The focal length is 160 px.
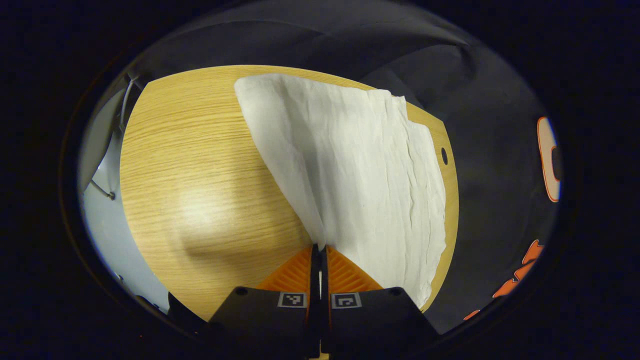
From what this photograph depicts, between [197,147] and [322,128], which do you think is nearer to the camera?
[197,147]

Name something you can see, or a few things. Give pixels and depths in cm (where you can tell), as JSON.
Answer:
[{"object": "dark booth cloth", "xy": [480, 165]}, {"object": "white trousers", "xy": [350, 169], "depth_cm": 16.2}]

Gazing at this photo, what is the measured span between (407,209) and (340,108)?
0.586 feet

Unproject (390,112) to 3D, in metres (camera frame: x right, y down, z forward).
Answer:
(0.108, -0.124, 0.203)

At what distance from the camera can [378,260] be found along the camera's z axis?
0.174 meters

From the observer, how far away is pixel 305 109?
0.143m

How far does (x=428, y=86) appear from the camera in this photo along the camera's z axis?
36.6 centimetres

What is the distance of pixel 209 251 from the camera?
0.100 metres

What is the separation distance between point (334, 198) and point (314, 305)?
10.8cm

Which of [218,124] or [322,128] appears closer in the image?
[218,124]

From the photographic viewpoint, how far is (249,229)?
119 mm

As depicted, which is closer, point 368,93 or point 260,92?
point 260,92

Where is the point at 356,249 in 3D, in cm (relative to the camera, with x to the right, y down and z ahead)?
(4.1, 8.1, 15.9)

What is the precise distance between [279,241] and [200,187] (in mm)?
86

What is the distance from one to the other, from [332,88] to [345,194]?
0.141m

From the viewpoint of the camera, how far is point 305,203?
5.35 inches

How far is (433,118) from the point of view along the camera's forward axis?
0.341 meters

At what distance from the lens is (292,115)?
0.445 feet
